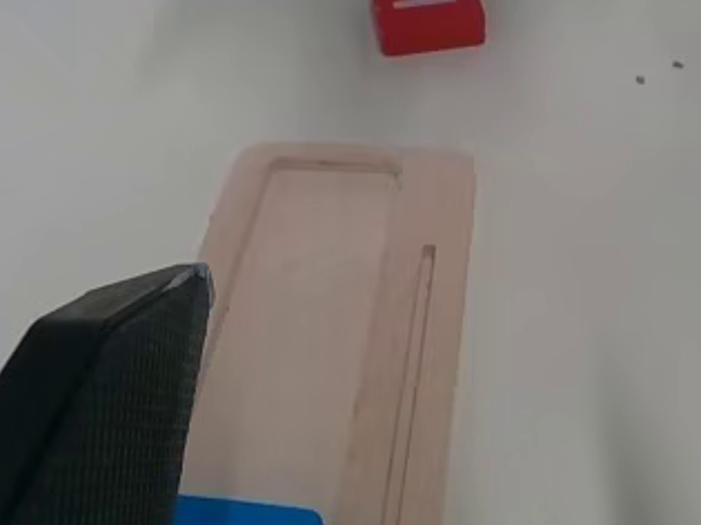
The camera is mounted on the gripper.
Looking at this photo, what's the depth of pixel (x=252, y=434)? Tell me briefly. Approximately 6.8 in.
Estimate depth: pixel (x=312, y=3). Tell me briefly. It's roughly 10.7 in from the lens.
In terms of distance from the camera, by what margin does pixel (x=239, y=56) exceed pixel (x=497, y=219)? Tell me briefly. Close to 2.0 in.
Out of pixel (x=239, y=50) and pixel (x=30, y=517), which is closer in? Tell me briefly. Pixel (x=30, y=517), I think.
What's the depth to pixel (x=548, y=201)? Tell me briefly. I'd estimate 8.2 in.
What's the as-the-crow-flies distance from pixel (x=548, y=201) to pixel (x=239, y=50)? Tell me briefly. Straight line: 4.2 in.
